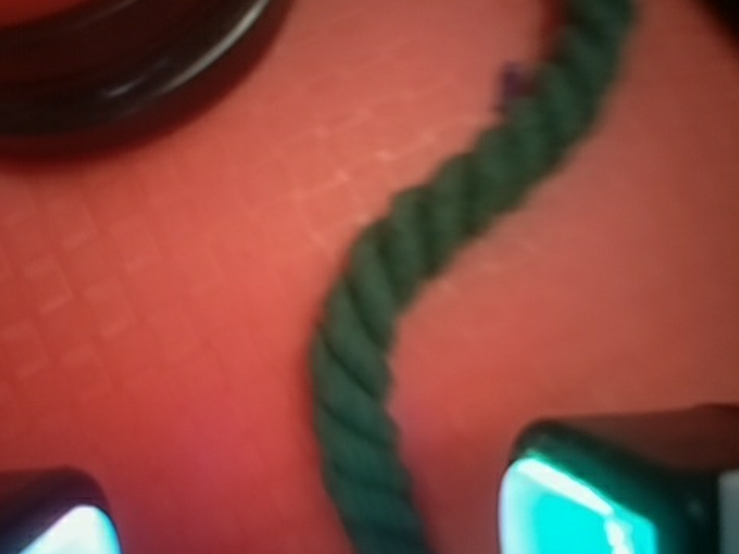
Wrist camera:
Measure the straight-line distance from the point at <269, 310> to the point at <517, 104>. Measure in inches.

That's roughly 2.1 inches.

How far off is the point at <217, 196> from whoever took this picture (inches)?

Depth: 3.4 inches.

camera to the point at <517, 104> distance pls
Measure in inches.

The depth is 3.5 inches.

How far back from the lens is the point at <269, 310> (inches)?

Maybe 3.4 inches.

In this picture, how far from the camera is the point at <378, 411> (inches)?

That's 3.2 inches.

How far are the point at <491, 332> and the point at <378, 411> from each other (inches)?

Somewhere around 1.0 inches.

